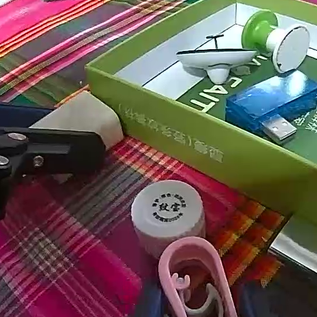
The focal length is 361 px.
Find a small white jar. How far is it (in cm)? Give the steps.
Pixel: (169, 216)
Opposite edges: (134, 229), (201, 199)
Size in pixels = √((201 - 134)² + (229 - 199)²) = 73 px
Physical size ≈ 2.7 cm
Depth = focal length · physical size / size in pixels = 361 · 2.7 / 73 = 13.4 cm
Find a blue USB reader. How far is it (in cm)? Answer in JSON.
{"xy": [271, 104], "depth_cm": 16.7}
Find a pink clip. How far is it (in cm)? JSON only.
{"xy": [195, 294], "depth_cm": 12.2}
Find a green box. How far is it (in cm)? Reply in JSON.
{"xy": [259, 171], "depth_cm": 13.6}
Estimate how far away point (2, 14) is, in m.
0.318
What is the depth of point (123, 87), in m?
0.152
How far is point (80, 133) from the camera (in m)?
0.146
